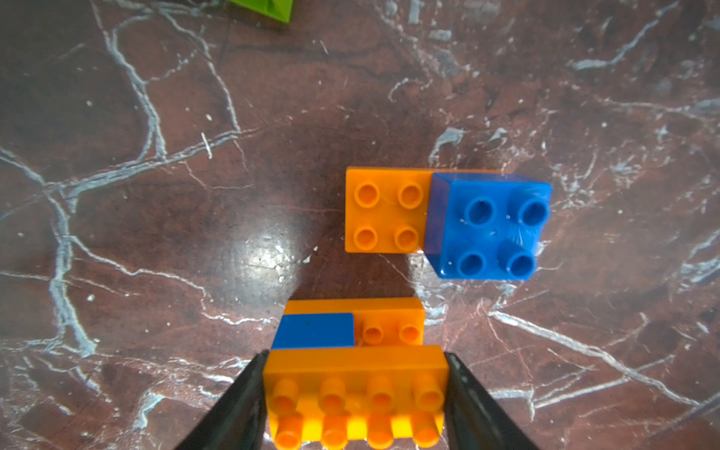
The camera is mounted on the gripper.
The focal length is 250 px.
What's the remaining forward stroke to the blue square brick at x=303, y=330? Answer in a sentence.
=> For the fingertips to be even with the blue square brick at x=303, y=330, the arm must advance 0.4 in.
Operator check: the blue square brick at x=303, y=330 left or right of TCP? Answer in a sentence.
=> For alignment with the blue square brick at x=303, y=330, the direction of travel is left.
